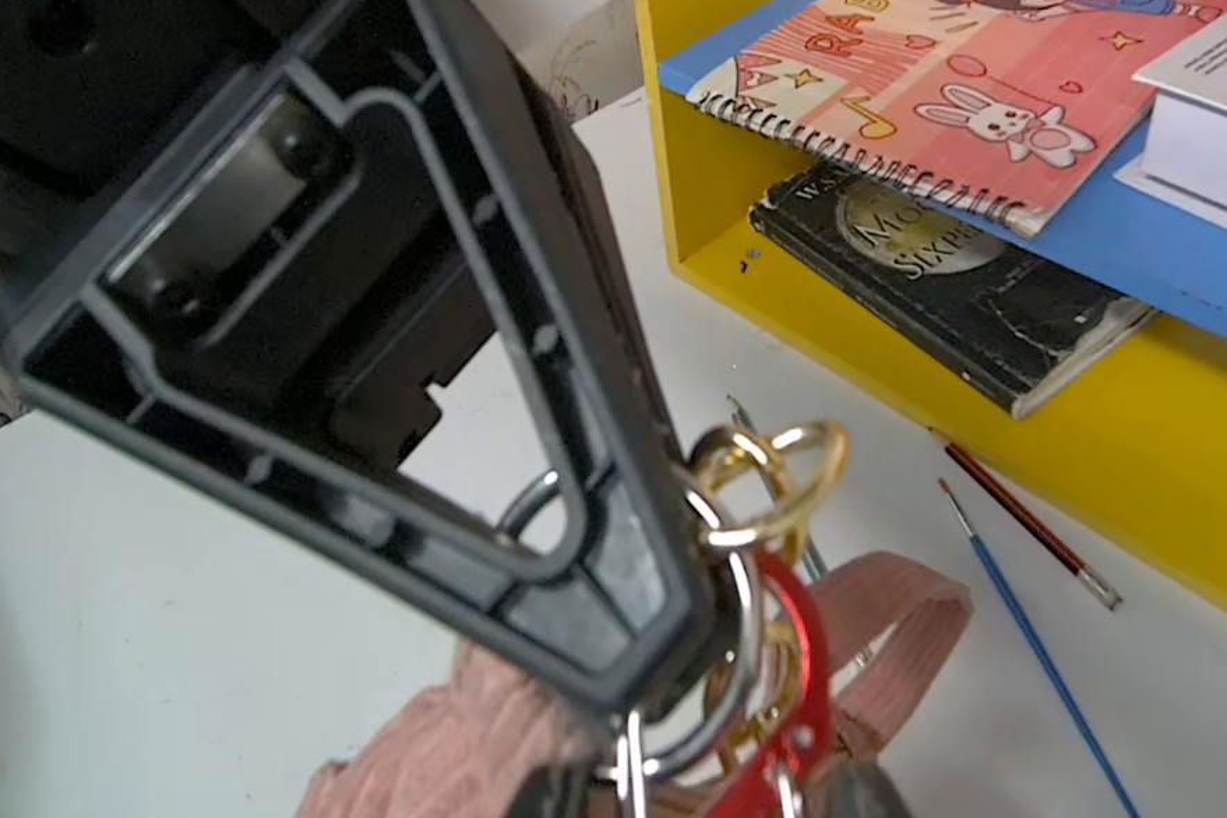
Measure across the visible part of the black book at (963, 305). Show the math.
Real size ~ 21.8 cm
Endpoints: (753, 209), (1089, 364)
Apparent size = sqrt((1089 - 753)**2 + (364 - 209)**2) = 370 px
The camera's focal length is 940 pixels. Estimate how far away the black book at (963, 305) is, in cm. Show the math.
Depth = focal length * real size / apparent size = 940 * 21.8 / 370 = 55.4 cm
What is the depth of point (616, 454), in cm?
9.5
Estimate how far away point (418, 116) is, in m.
0.106
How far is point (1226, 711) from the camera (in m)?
0.375
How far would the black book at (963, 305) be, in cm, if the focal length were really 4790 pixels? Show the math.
Depth = focal length * real size / apparent size = 4790 * 21.8 / 370 = 282.2 cm
